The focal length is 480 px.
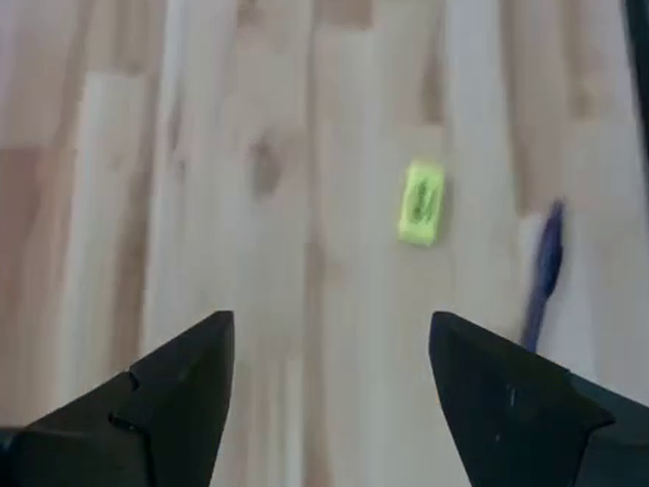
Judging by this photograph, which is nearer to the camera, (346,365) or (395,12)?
(346,365)

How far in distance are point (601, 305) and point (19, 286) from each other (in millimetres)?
340

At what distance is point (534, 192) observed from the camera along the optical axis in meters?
0.310

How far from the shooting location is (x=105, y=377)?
245 mm

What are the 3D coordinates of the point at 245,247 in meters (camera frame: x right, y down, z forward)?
(-0.046, 0.003, 0.272)

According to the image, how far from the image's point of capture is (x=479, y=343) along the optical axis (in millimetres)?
89

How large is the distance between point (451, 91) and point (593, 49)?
0.114 m

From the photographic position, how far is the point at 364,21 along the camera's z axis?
0.316 metres

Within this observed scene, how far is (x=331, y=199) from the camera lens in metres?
0.287

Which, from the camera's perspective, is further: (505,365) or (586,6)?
(586,6)

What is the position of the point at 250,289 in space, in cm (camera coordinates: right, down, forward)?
(-4.2, 2.6, 26.8)

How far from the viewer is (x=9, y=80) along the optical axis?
269 mm

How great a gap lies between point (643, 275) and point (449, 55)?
188 mm

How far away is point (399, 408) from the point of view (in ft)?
0.878

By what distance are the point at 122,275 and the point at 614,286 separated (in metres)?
0.297

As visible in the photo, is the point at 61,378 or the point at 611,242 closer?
the point at 61,378

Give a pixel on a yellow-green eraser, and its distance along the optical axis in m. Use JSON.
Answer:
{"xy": [423, 202], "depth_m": 0.292}

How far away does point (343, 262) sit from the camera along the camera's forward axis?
280 mm
